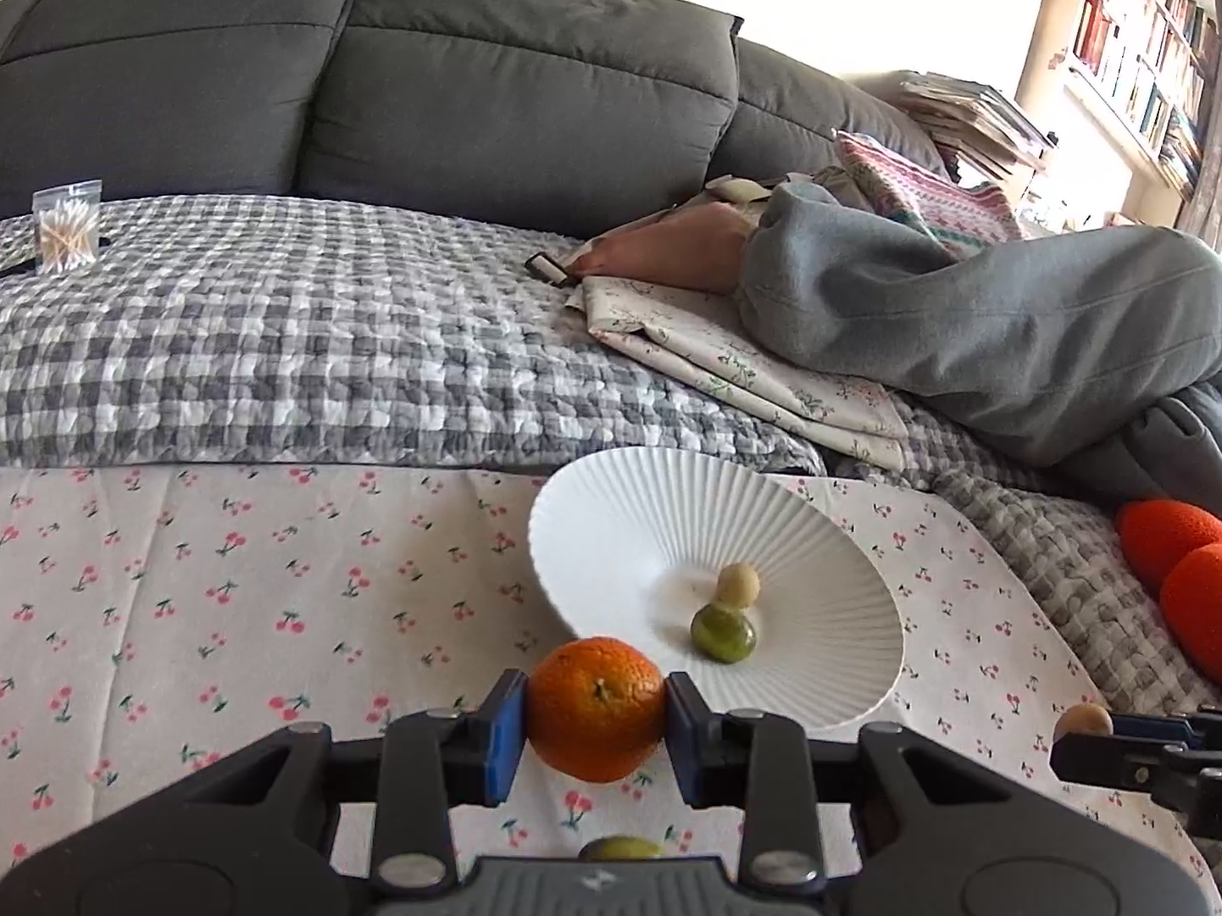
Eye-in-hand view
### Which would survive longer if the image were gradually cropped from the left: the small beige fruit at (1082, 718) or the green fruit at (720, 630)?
The small beige fruit

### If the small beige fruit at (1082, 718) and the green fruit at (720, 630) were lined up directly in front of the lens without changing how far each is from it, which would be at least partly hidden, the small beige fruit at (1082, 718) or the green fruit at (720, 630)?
The green fruit

